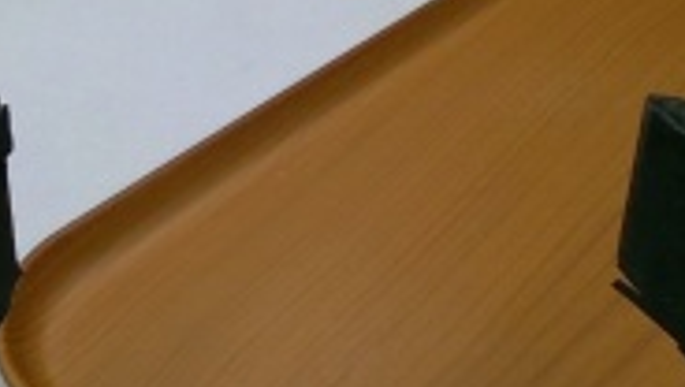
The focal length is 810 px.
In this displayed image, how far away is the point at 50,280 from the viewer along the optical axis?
206 mm

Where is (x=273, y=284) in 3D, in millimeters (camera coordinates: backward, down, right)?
(-212, 24, -18)

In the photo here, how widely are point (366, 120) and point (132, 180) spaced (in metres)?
0.077

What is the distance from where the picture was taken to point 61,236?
0.208 m

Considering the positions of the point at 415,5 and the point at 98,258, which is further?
the point at 415,5

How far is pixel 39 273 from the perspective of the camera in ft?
0.668

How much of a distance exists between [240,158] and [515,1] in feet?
0.460

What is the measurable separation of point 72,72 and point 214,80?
2.15 inches

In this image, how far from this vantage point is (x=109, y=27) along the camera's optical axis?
31.7cm

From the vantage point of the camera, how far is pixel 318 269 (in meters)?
0.216

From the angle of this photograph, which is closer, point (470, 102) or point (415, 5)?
point (470, 102)

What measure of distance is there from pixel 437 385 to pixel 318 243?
5.3 cm

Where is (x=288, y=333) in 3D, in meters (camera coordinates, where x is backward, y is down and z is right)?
(-0.200, 0.034, -0.014)

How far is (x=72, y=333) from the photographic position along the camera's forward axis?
199 millimetres

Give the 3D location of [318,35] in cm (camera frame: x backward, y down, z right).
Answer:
(-31.1, -6.1, -1.0)

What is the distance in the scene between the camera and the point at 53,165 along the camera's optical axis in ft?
0.829

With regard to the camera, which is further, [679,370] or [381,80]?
[381,80]

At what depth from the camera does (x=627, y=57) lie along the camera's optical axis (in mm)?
292

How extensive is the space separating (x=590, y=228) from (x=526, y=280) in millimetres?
28

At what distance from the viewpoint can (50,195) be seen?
243 mm

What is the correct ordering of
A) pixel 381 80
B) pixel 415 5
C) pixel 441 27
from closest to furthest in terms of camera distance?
pixel 381 80, pixel 441 27, pixel 415 5

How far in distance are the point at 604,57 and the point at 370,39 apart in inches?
3.29

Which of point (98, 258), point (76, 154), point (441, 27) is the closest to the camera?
point (98, 258)
